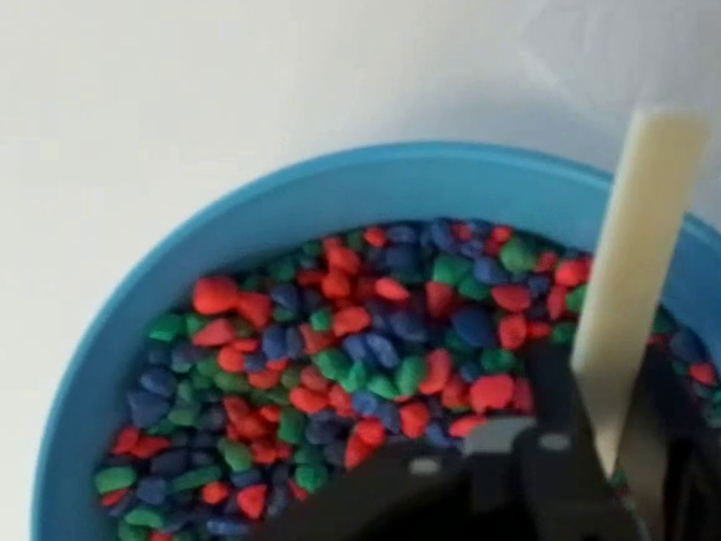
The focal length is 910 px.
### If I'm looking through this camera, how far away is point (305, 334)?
196 mm.

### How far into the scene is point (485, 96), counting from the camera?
227 mm.

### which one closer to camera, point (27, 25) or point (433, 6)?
Point (433, 6).

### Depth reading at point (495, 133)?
227 mm.

